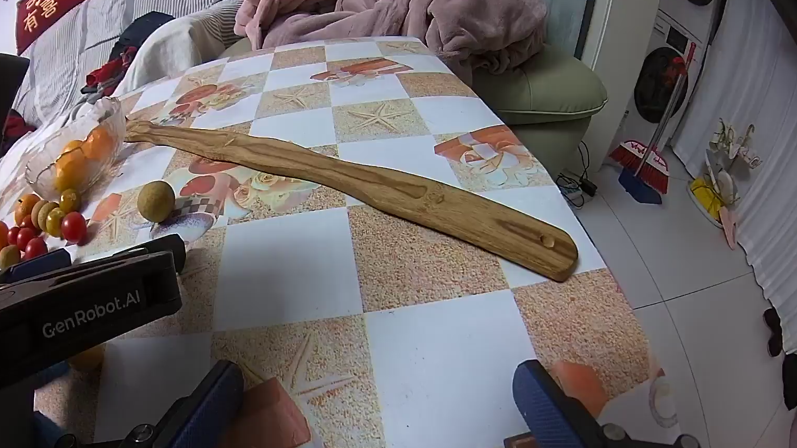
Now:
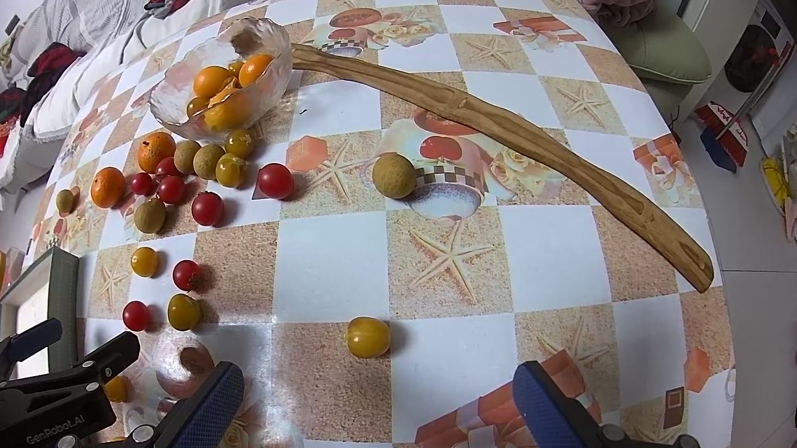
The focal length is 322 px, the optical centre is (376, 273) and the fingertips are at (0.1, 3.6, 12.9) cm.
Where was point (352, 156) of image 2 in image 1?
[131, 204]
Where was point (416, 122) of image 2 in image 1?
[189, 168]
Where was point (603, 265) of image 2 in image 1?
[353, 268]
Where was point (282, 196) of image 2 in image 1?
[76, 241]
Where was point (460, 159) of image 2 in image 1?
[210, 191]
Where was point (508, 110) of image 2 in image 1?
[274, 139]
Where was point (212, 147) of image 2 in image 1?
[50, 203]
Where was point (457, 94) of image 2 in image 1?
[230, 136]
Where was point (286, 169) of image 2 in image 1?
[83, 219]
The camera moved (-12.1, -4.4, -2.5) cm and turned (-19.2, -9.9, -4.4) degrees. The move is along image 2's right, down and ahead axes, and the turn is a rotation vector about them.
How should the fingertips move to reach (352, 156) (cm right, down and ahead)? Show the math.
Match in image 1: (131, 204)
Lens distortion: too large to triangulate
Estimated depth ≈ 20.0 cm
Right of the camera ≈ -1.6 cm
Down from the camera ≈ -7.7 cm
Offset = (right, down, depth) - fingertips = (-1.6, -7.7, 20.0) - (0.1, 3.6, 12.9) = (-1.7, -11.3, 7.1) cm
Between the fingers? no
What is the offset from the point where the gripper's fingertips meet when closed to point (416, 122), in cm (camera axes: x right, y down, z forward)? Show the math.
Match in image 1: (189, 168)
Lens distortion: too large to triangulate
Estimated depth ≈ 20.2 cm
Right of the camera ≈ 2.7 cm
Down from the camera ≈ -10.4 cm
Offset = (right, down, depth) - fingertips = (2.7, -10.4, 20.2) - (0.1, 3.6, 12.9) = (2.6, -14.0, 7.3) cm
Between the fingers? no
